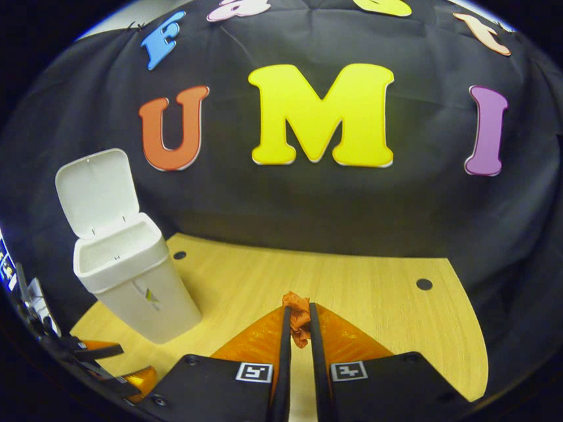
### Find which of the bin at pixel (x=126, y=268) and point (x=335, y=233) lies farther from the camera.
point (x=335, y=233)

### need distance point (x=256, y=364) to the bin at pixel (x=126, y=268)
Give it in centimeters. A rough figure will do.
33 cm

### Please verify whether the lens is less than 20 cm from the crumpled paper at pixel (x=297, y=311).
yes

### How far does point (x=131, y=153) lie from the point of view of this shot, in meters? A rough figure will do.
0.65 m

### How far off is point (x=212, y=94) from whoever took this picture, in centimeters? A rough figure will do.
49 cm

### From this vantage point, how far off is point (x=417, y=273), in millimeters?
518 mm

